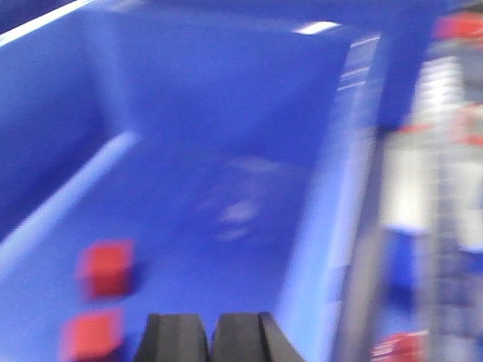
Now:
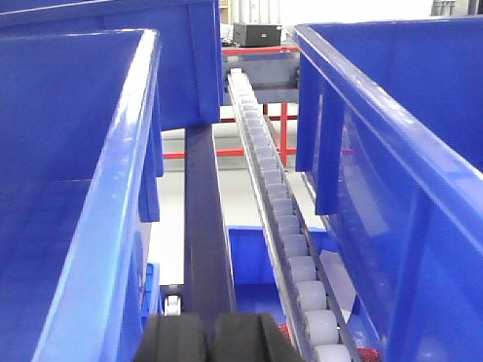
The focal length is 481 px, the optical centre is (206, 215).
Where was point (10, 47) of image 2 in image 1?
[228, 32]
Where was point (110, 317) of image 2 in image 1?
out of view
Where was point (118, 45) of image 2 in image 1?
[329, 48]
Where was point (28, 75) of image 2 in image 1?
[237, 60]
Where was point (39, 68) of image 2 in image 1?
[248, 56]
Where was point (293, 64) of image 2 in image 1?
out of view
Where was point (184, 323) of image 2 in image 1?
on the gripper
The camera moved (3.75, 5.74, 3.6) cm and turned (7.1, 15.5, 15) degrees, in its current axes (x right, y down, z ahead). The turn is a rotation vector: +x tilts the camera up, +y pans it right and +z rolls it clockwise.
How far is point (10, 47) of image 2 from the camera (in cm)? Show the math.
Same point in image 1: (228, 32)
Lens distortion: small
With the camera's turn undone = (228, 32) rotated by (-7.1, -15.5, -15) degrees = (58, 109)
Parallax in y = 109 - 47 = 62 px
Pixels from centre = 109 - 215 = -106 px
Depth = (focal length * move down - pixels from centre * move ahead) / parallax = (481 * 5.74 - (-106) * 3.6) / 62 = (2760.94 - (-381.6)) / 62 = 3142.54 / 62 = 50.7 cm
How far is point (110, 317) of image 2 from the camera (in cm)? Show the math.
Same point in image 1: out of view, so can't triangulate
Depth ~ 13.1 cm
